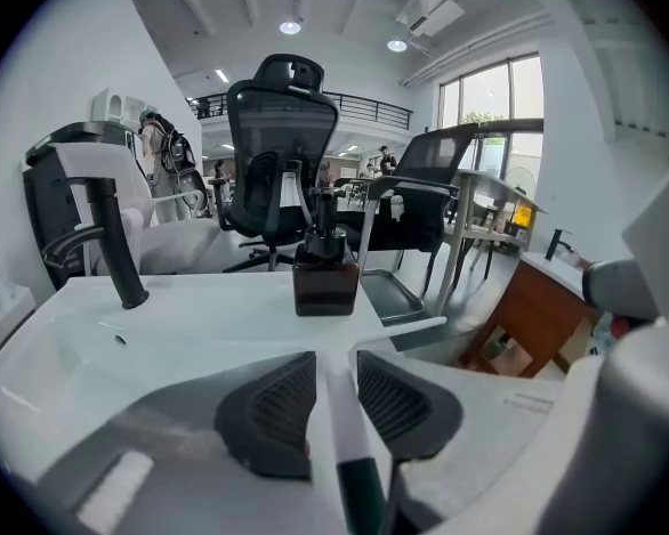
What's the camera-distance offset of pixel (460, 365) beyond pixel (351, 285), in cm?
Answer: 74.4 centimeters
Is pixel (215, 143) nearer to the point the photo was taken from than pixel (285, 236)? True or false?
Answer: False
Distance of pixel (344, 402) from the lens, in cm?
Answer: 11.0 centimeters
Tell me: pixel (274, 277) or pixel (252, 150), which is nearer the camera?
Answer: Pixel (274, 277)
Could you tell me how far apart pixel (344, 402) and pixel (460, 365) really are, in cm?
Answer: 128.8 centimeters
Distance of pixel (285, 236) relative to pixel (215, 143), in cm?
Answer: 628.1 centimeters
